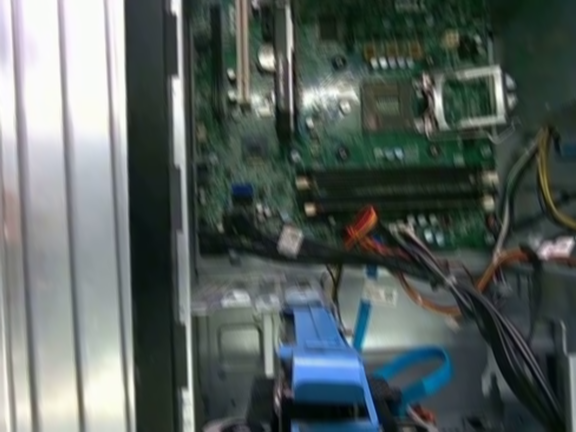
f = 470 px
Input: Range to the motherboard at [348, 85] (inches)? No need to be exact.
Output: approx. 15 inches
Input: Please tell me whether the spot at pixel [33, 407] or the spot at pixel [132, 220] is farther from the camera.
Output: the spot at pixel [33, 407]
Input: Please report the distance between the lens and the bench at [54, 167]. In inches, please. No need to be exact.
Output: approx. 16 inches
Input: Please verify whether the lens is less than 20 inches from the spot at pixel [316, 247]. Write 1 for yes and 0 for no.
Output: 1
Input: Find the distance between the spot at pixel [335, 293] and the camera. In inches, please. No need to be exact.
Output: approx. 13 inches
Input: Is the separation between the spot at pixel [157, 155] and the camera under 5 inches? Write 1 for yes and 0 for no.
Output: 0
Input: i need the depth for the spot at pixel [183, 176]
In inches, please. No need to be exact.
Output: approx. 9 inches
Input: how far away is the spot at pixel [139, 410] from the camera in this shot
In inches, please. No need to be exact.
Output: approx. 9 inches
